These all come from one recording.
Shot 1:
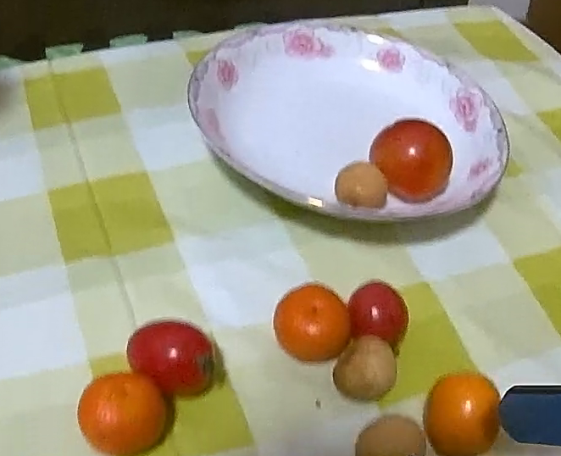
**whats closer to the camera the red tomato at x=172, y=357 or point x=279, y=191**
The red tomato at x=172, y=357

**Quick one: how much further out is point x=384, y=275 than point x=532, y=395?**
Around 11.9 cm

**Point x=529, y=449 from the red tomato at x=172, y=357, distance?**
Around 15.7 cm

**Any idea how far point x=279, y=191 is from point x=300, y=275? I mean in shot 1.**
Around 4.1 cm

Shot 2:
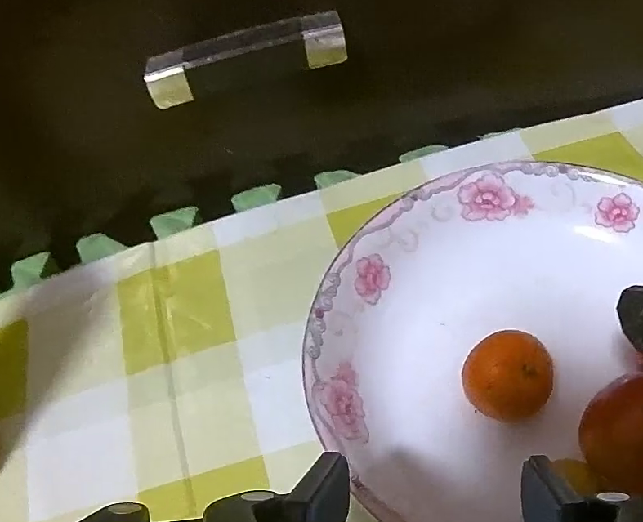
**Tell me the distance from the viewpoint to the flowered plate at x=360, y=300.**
Around 23.8 cm

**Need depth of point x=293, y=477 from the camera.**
Around 21.8 cm

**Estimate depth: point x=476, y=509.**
Around 18.6 cm

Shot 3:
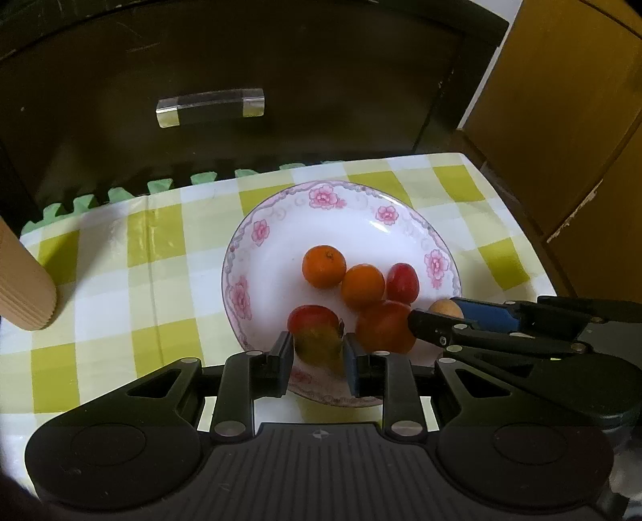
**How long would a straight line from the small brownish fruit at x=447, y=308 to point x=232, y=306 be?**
Around 13.5 cm

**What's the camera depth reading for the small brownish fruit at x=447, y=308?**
Around 17.2 cm

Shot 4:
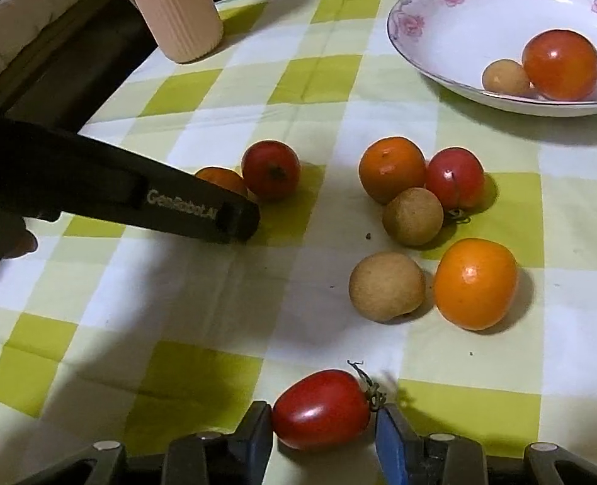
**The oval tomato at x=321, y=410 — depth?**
Around 12.9 cm

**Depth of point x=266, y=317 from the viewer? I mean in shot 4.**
Around 20.0 cm

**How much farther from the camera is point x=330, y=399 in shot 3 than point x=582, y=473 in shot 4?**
10.0 cm

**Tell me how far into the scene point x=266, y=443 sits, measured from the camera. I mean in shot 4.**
Around 12.0 cm

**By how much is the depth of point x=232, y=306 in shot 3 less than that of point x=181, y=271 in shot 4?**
4.3 cm

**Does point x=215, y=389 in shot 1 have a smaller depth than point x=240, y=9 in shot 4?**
Yes

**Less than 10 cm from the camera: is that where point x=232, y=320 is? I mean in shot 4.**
No

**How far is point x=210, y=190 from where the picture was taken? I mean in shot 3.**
Around 26.2 cm

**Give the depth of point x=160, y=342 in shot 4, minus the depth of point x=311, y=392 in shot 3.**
3.7 cm

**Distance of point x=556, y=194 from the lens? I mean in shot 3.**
Around 53.0 cm

